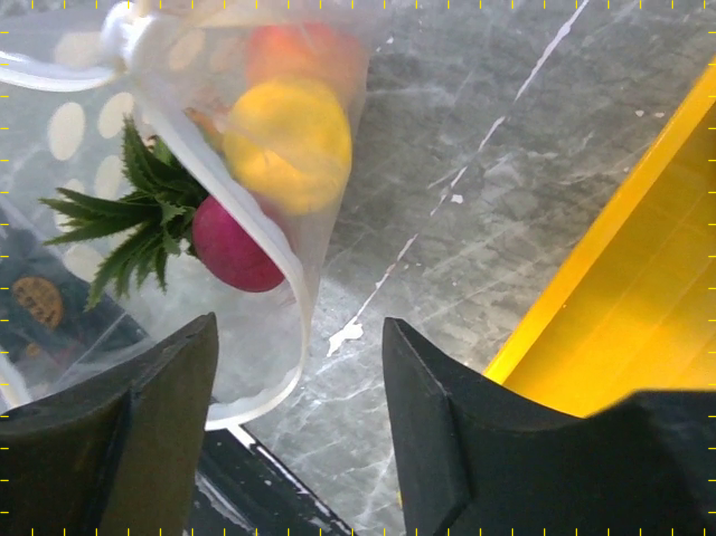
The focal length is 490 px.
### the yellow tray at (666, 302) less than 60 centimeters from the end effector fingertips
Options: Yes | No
Yes

